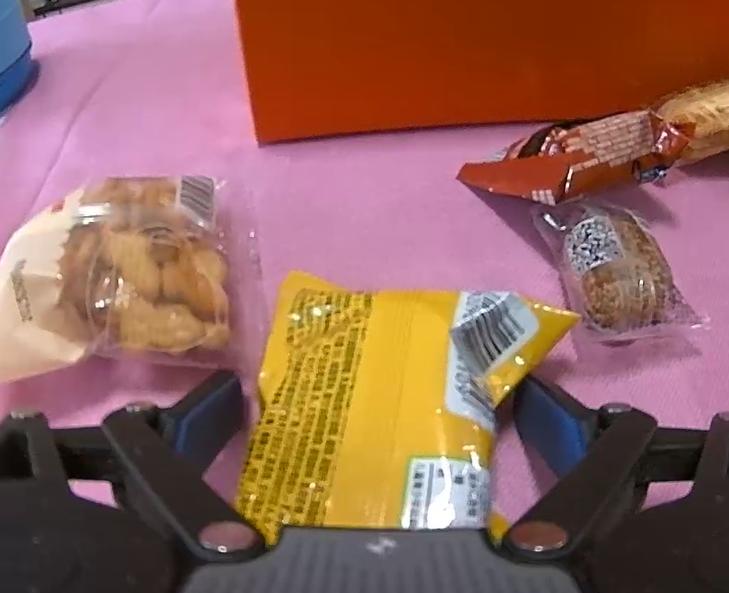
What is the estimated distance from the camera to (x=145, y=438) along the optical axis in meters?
0.088

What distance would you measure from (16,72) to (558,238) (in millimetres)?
359

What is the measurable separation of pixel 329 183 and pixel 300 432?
133 millimetres

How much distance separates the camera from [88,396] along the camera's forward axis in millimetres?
162

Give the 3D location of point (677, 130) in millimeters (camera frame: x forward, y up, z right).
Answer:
(182, 66, 128)

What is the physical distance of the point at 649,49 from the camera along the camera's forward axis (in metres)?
0.220

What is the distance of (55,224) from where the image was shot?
0.159 m

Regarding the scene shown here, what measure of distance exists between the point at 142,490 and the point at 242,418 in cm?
7.0

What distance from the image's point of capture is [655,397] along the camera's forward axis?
0.158 meters

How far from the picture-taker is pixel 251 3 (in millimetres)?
188

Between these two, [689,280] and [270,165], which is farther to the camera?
[270,165]

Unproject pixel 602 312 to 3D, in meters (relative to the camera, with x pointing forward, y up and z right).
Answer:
(0.159, -0.006, 0.076)

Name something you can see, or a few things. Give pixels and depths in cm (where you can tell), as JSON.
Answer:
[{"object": "orange box", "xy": [483, 14], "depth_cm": 20.2}, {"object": "brown wrapper", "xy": [583, 153], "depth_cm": 17.8}, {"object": "round cake", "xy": [618, 270], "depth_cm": 15.8}, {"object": "yellow snack bag", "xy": [390, 407]}]

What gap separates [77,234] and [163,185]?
38mm

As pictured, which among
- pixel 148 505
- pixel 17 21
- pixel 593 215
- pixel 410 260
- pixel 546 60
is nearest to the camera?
pixel 148 505

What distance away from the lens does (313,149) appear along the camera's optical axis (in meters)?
0.244

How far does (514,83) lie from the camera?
23.2 centimetres

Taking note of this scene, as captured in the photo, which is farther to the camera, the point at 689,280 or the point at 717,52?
the point at 717,52
